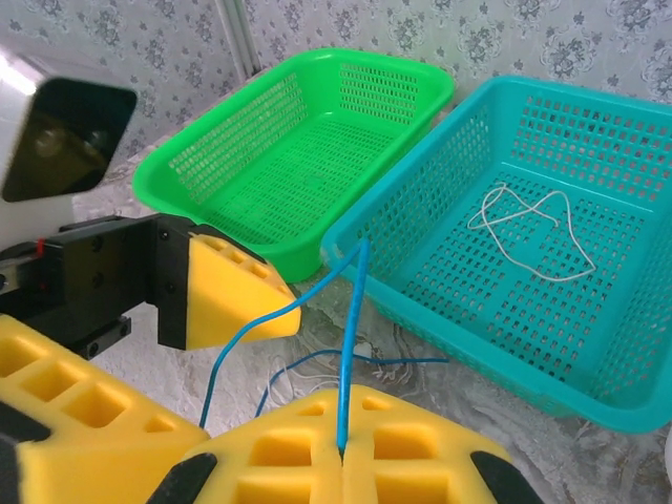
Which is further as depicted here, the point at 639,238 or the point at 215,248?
the point at 639,238

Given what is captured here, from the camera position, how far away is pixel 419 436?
71 mm

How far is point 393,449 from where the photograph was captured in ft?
0.239

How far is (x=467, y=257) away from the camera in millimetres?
444

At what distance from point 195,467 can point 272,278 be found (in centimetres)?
13.4

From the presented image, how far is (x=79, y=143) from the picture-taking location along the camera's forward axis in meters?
0.133

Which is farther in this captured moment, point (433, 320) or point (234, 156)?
point (234, 156)

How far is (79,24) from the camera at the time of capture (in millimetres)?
604

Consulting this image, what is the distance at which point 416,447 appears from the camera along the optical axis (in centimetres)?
7.2

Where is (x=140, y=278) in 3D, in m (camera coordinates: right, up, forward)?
(-0.092, -0.012, 0.191)

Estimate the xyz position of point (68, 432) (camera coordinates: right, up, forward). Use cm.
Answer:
(-5.5, -3.7, 8.3)

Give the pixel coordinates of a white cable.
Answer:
[525,226]

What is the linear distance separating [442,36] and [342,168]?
0.244m

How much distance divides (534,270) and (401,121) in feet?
0.972

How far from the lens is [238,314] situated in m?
0.190

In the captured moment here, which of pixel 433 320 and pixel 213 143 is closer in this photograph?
pixel 433 320

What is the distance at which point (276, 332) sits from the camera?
189mm

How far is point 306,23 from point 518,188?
18.88 inches
